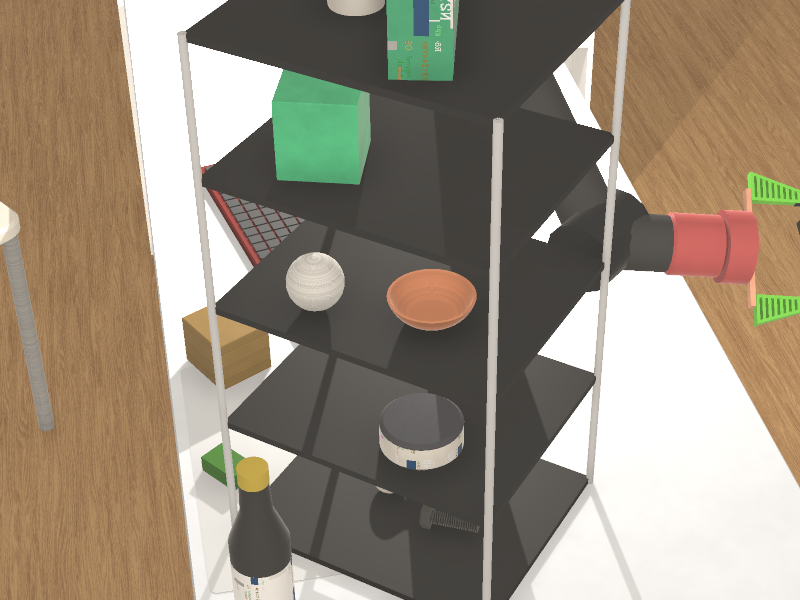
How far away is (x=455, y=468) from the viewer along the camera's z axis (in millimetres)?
1604

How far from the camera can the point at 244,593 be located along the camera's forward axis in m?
1.57

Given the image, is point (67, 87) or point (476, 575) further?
point (67, 87)

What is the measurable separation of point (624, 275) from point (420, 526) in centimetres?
53.5

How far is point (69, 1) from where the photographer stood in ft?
14.26

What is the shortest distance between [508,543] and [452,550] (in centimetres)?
6.1

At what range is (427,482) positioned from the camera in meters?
1.59

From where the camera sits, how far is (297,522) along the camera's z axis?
5.762 ft

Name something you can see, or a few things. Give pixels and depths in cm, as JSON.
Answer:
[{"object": "bottle", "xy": [259, 539], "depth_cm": 152.9}]

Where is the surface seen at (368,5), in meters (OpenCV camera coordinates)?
(-0.027, -0.256, 1.410)

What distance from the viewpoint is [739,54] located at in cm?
405.8

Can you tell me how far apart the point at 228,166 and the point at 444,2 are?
31.5 cm

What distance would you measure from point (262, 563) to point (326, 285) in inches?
10.67

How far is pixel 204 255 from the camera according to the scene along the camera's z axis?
5.029ft

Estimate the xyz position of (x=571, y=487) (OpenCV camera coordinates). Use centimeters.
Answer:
(19.0, 20.8, 179.3)

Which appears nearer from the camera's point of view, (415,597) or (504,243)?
(504,243)

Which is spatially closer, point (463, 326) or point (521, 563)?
point (463, 326)

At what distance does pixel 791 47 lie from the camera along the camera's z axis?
13.395 ft
